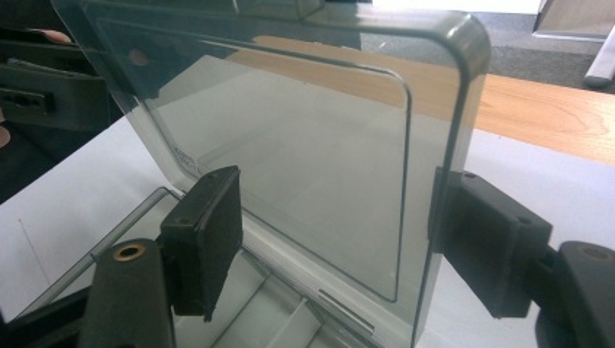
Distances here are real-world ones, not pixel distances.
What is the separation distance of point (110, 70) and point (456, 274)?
0.793 feet

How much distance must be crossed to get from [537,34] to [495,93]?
4.582 feet

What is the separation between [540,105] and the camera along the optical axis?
0.28 m

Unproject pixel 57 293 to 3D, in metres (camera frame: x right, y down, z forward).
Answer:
(-0.160, 0.077, 0.200)

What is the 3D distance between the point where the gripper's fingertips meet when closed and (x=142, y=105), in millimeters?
154

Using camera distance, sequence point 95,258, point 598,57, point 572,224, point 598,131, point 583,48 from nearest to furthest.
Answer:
point 572,224, point 95,258, point 598,131, point 598,57, point 583,48

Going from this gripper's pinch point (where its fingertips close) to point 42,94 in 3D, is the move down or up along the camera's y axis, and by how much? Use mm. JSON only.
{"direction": "up", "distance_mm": 38}

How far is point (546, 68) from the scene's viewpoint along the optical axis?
46.42 inches

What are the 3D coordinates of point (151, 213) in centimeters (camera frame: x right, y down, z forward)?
(-11.6, 3.0, 23.4)

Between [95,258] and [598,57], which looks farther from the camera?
[598,57]

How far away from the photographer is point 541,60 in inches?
47.85

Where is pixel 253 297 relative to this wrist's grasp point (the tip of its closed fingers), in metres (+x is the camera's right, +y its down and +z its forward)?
(-0.044, 0.075, 0.092)

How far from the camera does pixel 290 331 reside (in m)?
0.16

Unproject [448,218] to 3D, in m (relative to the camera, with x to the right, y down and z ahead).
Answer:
(0.038, 0.012, 0.085)

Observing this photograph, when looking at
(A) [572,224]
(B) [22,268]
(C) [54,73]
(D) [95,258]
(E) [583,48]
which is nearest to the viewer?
(C) [54,73]

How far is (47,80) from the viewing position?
12.7cm

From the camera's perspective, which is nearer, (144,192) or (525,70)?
(144,192)

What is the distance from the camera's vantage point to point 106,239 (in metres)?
0.22

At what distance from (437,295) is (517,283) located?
0.407 feet

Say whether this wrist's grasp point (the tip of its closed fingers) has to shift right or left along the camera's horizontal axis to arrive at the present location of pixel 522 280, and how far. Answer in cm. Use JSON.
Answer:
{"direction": "right", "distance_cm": 3.8}

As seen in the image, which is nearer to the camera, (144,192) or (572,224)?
(572,224)

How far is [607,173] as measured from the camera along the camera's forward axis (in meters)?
0.20

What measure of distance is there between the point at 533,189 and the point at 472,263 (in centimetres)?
16.6

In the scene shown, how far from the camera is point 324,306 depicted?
0.15 m

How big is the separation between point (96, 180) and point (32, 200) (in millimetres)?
76

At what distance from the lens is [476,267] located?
77 millimetres
